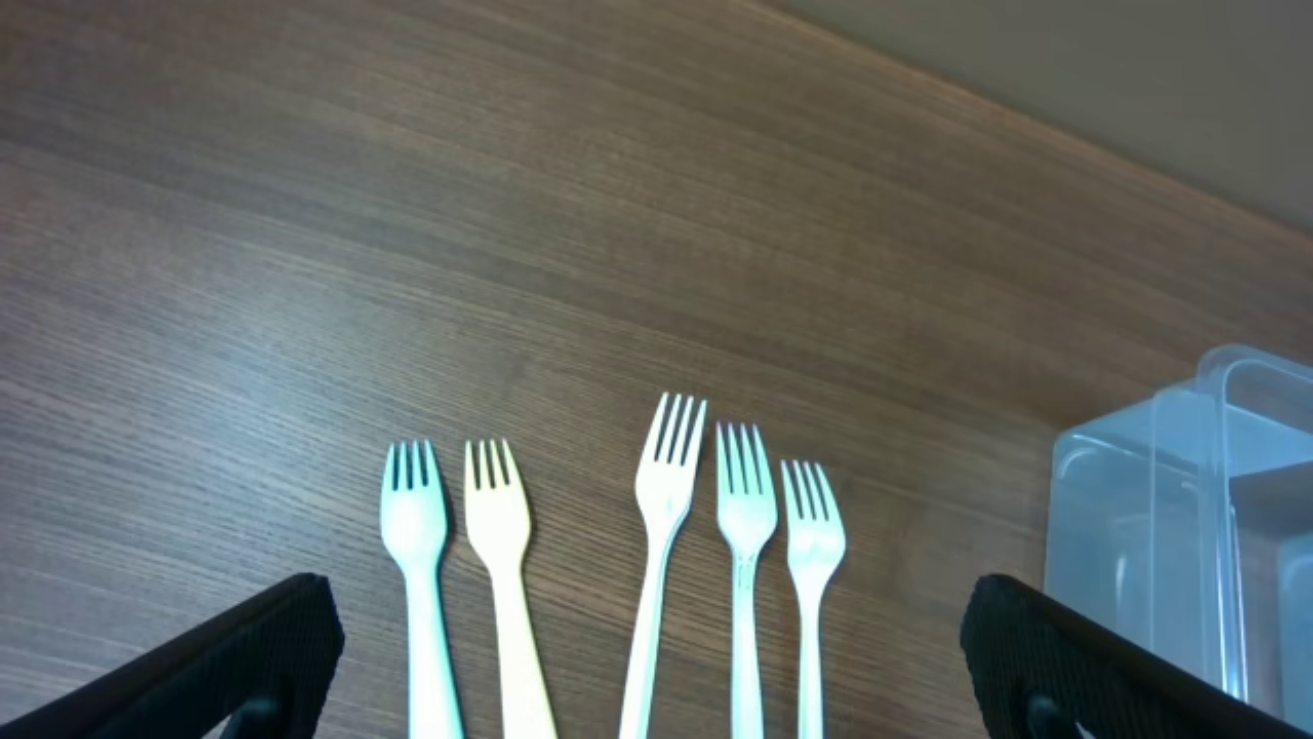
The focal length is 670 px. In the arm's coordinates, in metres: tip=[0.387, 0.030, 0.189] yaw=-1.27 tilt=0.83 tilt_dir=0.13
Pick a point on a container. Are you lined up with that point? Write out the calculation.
Container: pixel (1178, 561)
Where the gripper would land if lowered straight down: (563, 614)
Error right in the image ≈ 0.236 m
Error up in the image ≈ 0.021 m
Image right, in the arm's axes = (cos(yaw), sin(yaw)) = (cos(-1.27), sin(-1.27)) = (0.296, -0.955)
Image up, in the arm's axes = (-sin(yaw), cos(yaw)) = (0.955, 0.296)
Move = error right × image right + error up × image up = 0.236 × (0.296, -0.955) + 0.021 × (0.955, 0.296) = (0.090, -0.219) m
Target = tip + move = (0.387, 0.030) + (0.090, -0.219) = (0.477, -0.189) m
Distance to move = √(0.090² + (-0.219)²) = 0.237 m
Lined up (within 0.02 m)? 0.237 ≥ 0.02, so no
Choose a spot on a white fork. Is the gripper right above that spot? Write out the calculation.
White fork: pixel (667, 469)
Where the gripper would land if lowered straight down: (563, 614)
Error right in the image ≈ 0.043 m
Error up in the image ≈ 0.064 m
Image right, in the arm's axes = (cos(yaw), sin(yaw)) = (cos(-1.27), sin(-1.27)) = (0.296, -0.955)
Image up, in the arm's axes = (-sin(yaw), cos(yaw)) = (0.955, 0.296)
Move = error right × image right + error up × image up = 0.043 × (0.296, -0.955) + 0.064 × (0.955, 0.296) = (0.074, -0.022) m
Target = tip + move = (0.387, 0.030) + (0.074, -0.022) = (0.461, 0.008) m
Distance to move = √(0.074² + (-0.022)²) = 0.077 m
Lined up (within 0.02 m)? 0.077 ≥ 0.02, so no
